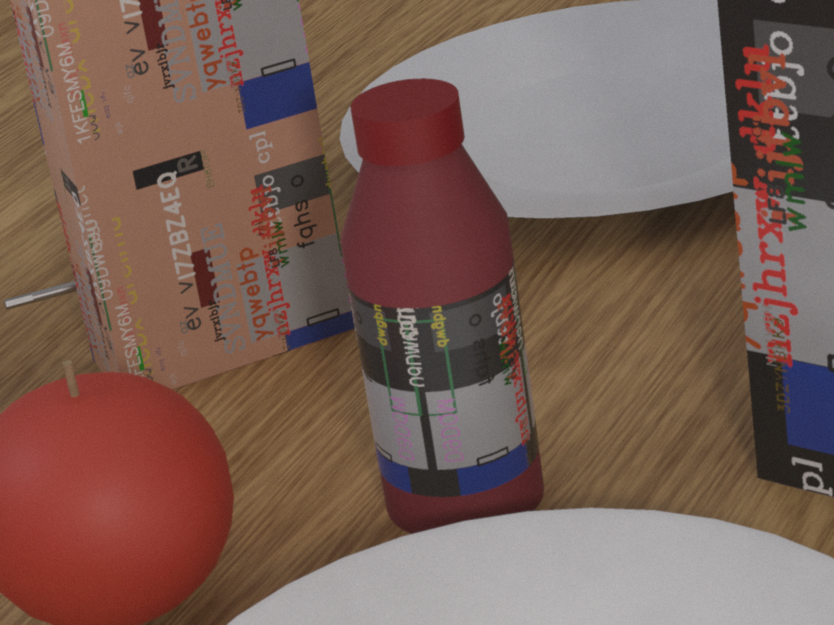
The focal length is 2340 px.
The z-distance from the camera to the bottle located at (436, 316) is 64.4 centimeters.
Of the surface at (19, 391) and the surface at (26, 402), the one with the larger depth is the surface at (19, 391).
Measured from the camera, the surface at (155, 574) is 63.1 centimeters away.
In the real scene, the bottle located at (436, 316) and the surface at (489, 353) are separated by 2.1 centimeters, point to point.
